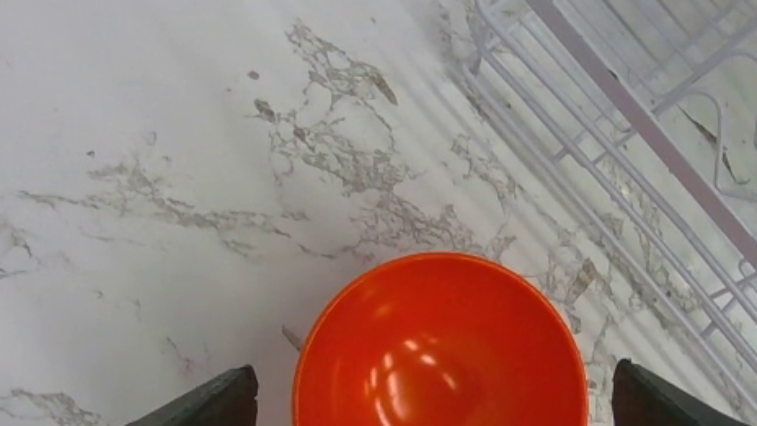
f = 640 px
> My fingers vs the dish rack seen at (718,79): how far apart, left to right? (Unit: cm) Return JSON. Count right as positive.
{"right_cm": 16.1}
> How far apart are the fingertips and the glossy red-orange round bowl seen at (439,384)? (Unit: cm) Return JSON.
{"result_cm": 12.1}
> what is distance of the dish rack to the camera
(Unit: cm) Return JSON.
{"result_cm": 36.2}
